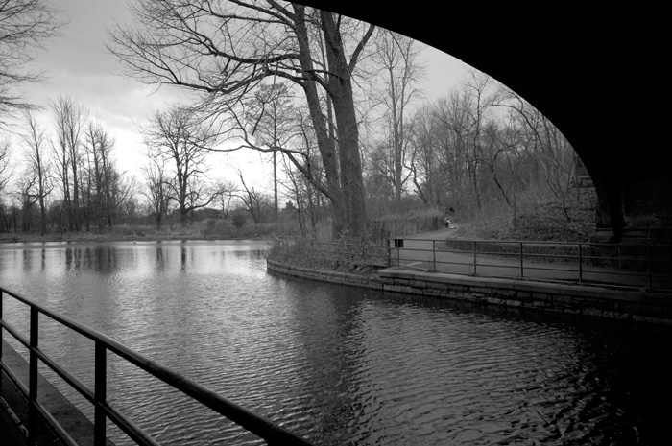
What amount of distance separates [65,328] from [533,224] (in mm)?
17170

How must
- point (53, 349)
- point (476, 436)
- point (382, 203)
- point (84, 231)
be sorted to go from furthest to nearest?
point (84, 231) → point (382, 203) → point (53, 349) → point (476, 436)

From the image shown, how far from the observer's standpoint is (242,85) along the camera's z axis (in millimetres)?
18250

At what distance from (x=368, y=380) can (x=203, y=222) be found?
57246mm

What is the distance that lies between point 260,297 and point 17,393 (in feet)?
36.4

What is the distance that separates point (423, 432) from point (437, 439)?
22cm

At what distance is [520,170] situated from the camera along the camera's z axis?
39562mm

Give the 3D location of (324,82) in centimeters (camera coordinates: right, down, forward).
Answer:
(-42, -536, 1948)

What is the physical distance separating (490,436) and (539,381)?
2.21 m

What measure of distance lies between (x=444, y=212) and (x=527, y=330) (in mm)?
34644

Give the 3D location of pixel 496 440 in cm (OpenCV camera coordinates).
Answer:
(172, 233, 544)

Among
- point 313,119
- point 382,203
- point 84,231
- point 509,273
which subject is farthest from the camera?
point 84,231

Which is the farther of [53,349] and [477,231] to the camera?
[477,231]

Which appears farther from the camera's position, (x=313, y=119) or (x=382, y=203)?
(x=382, y=203)

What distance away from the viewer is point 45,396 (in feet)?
13.1

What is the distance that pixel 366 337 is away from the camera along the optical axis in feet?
33.1

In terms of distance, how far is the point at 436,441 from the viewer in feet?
17.8

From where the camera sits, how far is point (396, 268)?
16.9m

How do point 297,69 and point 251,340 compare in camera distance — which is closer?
point 251,340

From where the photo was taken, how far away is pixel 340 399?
6738 mm

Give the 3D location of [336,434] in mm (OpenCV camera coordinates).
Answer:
(5, 2364, 5699)

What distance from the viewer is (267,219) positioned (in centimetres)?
5841

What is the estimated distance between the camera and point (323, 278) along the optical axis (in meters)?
19.1
